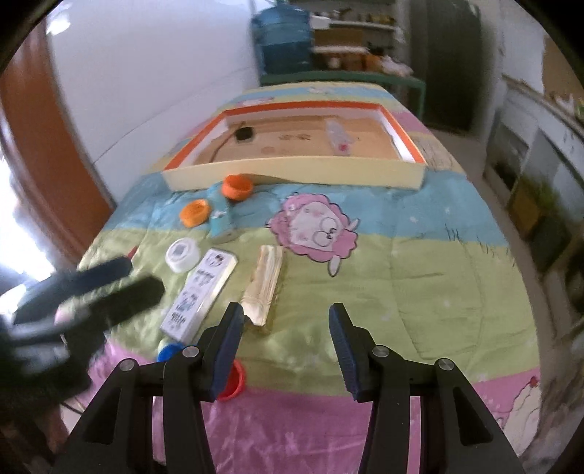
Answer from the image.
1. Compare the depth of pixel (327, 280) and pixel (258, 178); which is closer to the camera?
pixel (327, 280)
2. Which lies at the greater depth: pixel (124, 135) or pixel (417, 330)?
pixel (124, 135)
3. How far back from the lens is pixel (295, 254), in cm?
17.4 cm
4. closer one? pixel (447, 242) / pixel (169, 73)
pixel (447, 242)
